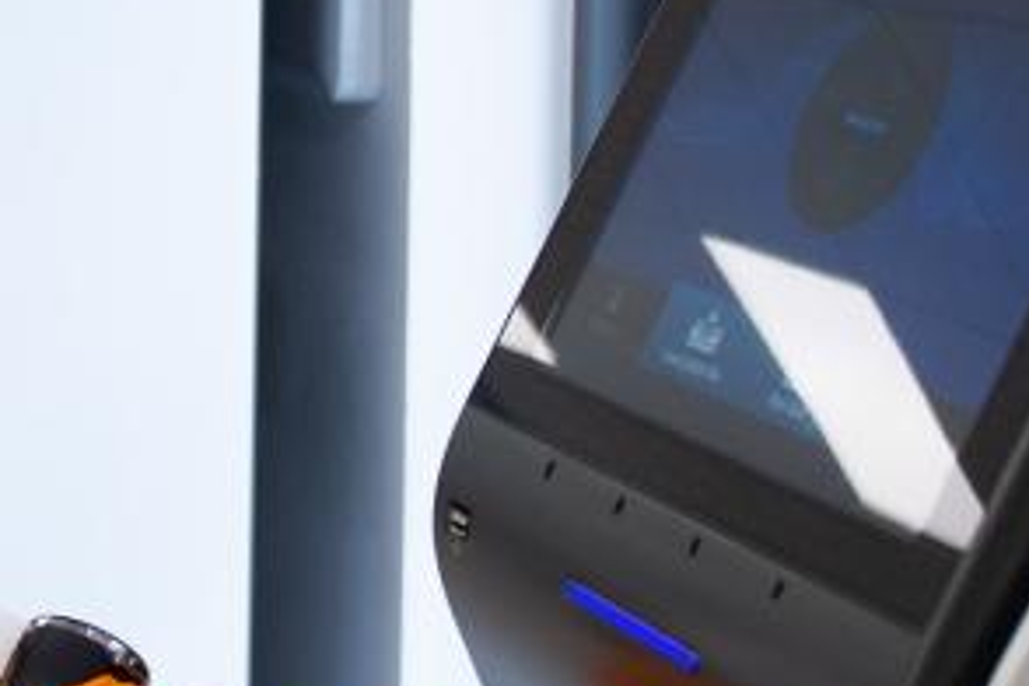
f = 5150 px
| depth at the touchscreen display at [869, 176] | 1.73 m |
